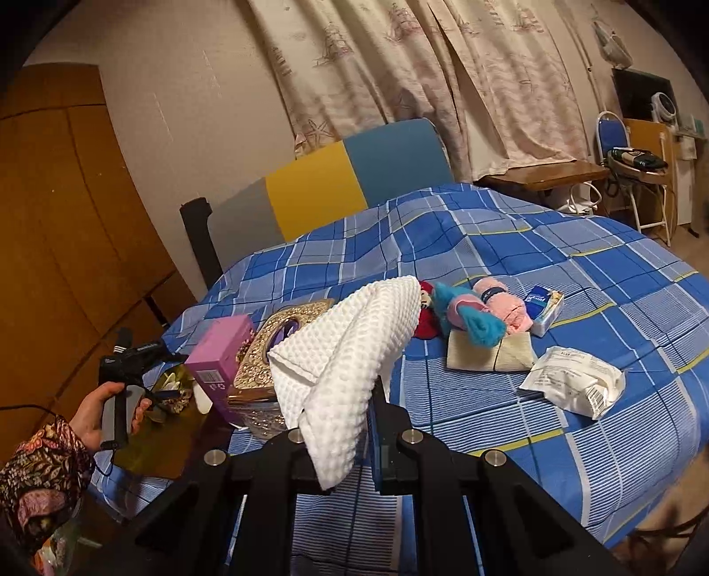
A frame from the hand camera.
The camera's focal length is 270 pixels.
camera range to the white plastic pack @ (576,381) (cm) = 18.8
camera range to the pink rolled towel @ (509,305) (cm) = 29.5
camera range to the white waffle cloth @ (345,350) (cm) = 10.1
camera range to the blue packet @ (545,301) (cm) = 30.0
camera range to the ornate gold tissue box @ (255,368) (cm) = 27.8
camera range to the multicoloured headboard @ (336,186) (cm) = 101.6
